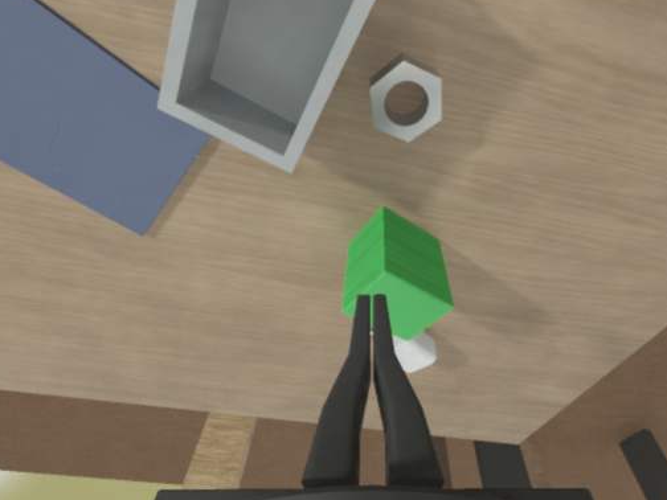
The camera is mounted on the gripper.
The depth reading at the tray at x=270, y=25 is 0.15 meters.
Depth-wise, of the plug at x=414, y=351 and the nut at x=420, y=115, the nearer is the nut.
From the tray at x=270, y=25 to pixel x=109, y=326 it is 0.29 meters.
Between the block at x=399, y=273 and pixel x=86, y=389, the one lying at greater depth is pixel x=86, y=389.
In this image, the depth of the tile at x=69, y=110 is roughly 0.19 meters.
